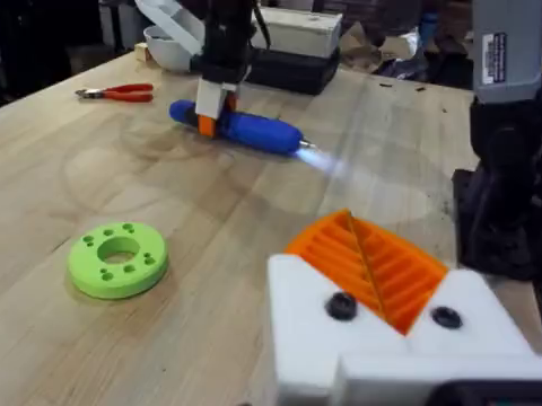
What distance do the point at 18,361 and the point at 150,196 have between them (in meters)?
0.230

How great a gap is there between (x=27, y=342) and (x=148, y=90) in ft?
1.740

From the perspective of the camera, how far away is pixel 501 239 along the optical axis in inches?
17.44

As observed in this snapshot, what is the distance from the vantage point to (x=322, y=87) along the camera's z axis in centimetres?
80.3

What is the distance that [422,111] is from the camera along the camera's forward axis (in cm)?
77.8

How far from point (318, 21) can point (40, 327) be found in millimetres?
733

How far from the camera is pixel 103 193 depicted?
18.89 inches

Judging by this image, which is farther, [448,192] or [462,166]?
[462,166]

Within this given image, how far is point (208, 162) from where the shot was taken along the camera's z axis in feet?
1.839

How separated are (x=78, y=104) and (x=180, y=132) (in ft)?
0.675

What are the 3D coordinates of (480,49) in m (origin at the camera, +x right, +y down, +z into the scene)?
(0.193, -0.142, 0.392)

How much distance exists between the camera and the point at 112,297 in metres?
0.348

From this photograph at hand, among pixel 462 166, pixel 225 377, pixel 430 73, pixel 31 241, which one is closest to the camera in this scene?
pixel 225 377

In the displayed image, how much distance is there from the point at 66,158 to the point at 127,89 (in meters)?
0.243

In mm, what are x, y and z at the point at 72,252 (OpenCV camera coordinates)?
(-182, 45, 368)

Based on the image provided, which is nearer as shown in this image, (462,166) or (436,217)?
(436,217)

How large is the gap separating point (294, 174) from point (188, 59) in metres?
0.404

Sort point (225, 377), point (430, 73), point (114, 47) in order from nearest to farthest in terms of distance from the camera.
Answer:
point (225, 377) < point (430, 73) < point (114, 47)

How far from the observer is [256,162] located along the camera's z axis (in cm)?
57.2

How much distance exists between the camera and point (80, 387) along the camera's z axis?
28.6 centimetres

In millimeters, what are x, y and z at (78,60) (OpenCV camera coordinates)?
(-1075, -798, 2248)

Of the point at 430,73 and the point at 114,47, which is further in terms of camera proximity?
the point at 114,47

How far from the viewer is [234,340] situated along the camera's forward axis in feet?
1.087
